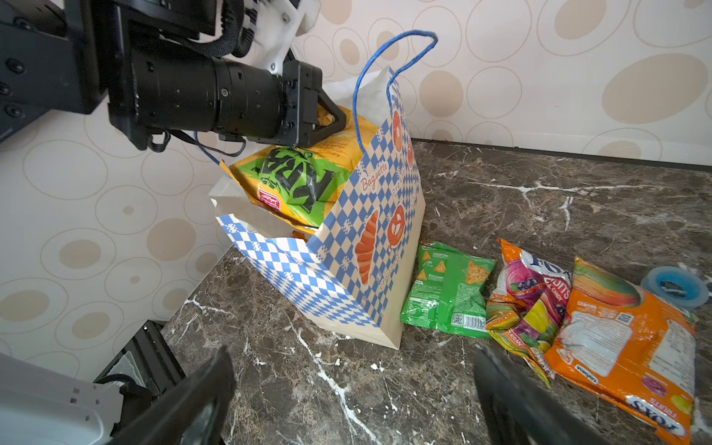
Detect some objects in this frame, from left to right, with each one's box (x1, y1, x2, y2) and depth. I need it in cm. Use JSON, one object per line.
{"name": "blue checkered paper bag", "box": [217, 69, 425, 348], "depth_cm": 24.7}
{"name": "green snack bag", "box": [400, 243, 496, 337], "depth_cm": 36.4}
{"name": "purple yellow snack bag", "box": [486, 239, 571, 385], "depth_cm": 34.0}

